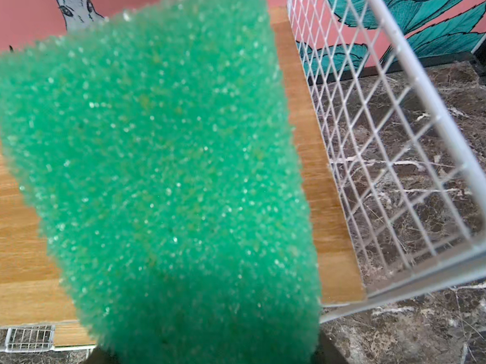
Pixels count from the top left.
what depth is the spot at pixel [18, 301] at
Roughly is fine. Tell me briefly. Looks like 13cm.
Work out which of the spot at pixel [0, 43] and the green sponge at [157, 176] is closer to the camera. Tell me briefly. The nearer one is the green sponge at [157, 176].
Guess how far the spot at pixel [459, 7] is from the lens. Roughly is fine. Tell me briefly. Roughly 49cm from the viewpoint.
camera to the spot at pixel [117, 157] distance pls
Roughly is fine. Tell me briefly. 6cm, roughly.
Find the real distance, not the image one, between the spot at pixel [18, 301] and the green sponge at [157, 176]. Roughly is fine. Tell me briefly. Roughly 13cm.
